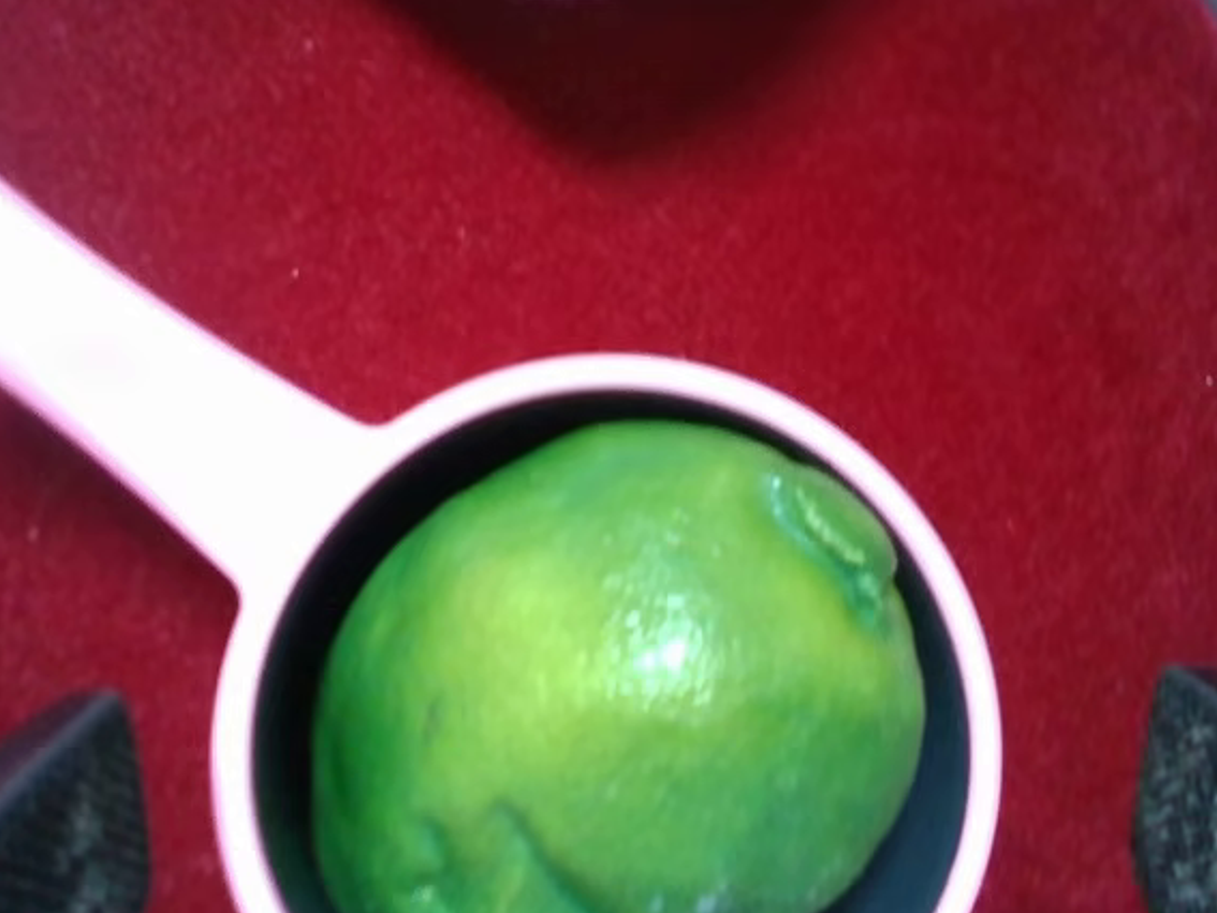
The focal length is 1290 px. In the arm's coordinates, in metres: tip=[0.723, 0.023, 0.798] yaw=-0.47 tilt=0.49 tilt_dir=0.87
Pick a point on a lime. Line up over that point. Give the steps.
Lime: pixel (621, 722)
Going straight down, the gripper lands at: (626, 759)
Gap right in the image: about 0.000 m
Gap up in the image: about 0.004 m
Image right, in the arm's axes = (cos(yaw), sin(yaw)) = (cos(-0.47), sin(-0.47)) = (0.892, -0.453)
Image up, in the arm's axes = (-sin(yaw), cos(yaw)) = (0.453, 0.892)
Move = gap right * image right + gap up * image up = 0.000 * (0.892, -0.453) + 0.004 * (0.453, 0.892) = (0.002, 0.004) m
New position = tip + move = (0.723, 0.023) + (0.002, 0.004) = (0.725, 0.027) m
Length of the move = sqrt(0.002^2 + 0.004^2) = 0.004 m
Lined up already (within 0.02 m)? 0.004 < 0.02, so yes
